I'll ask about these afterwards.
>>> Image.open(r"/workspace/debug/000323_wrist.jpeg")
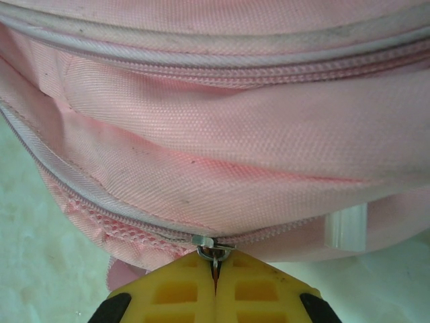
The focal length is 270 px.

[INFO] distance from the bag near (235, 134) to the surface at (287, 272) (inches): 4.2
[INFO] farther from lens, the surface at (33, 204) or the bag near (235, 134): surface at (33, 204)
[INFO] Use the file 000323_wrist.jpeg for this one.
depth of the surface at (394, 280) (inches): 5.1
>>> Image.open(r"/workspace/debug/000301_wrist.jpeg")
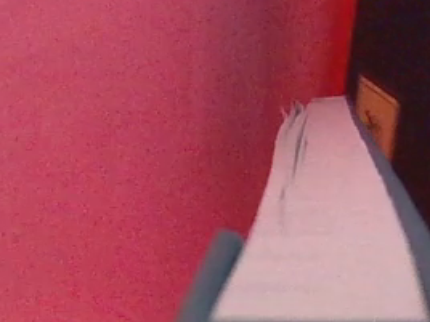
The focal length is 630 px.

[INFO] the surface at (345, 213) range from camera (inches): 3.1
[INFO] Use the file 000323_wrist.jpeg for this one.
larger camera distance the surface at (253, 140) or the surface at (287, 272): surface at (287, 272)
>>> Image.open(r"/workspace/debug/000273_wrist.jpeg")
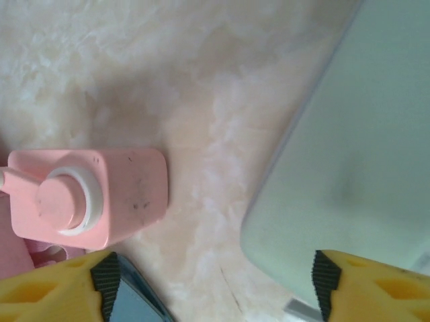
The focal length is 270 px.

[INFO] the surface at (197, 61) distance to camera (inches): 7.1
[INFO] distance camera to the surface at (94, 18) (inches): 8.2
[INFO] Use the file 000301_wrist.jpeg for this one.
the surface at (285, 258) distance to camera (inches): 2.6
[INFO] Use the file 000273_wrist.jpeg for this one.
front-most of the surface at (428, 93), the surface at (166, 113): surface at (428, 93)
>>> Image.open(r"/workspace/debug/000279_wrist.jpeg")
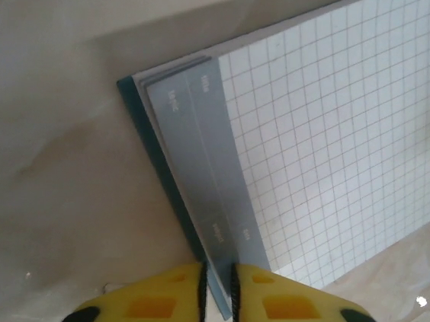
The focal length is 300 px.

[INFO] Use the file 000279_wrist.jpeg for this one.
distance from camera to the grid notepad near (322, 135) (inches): 3.9
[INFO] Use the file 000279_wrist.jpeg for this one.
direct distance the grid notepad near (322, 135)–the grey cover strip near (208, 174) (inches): 1.6
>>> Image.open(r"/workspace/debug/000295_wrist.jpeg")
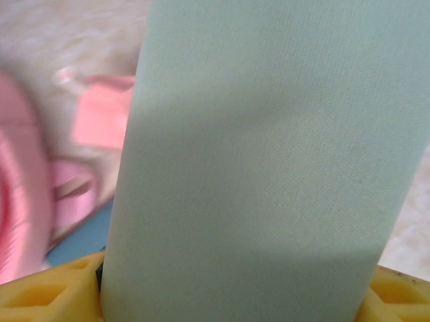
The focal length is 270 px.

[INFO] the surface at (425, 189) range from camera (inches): 8.5
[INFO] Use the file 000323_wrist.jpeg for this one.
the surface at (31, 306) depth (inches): 7.7
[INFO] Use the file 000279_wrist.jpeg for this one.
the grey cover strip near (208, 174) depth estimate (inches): 3.4
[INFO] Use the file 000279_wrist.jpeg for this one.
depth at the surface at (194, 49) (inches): 3.0
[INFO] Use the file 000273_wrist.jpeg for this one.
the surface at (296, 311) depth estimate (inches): 6.6
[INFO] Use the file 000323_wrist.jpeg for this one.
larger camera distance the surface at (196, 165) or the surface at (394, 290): surface at (394, 290)
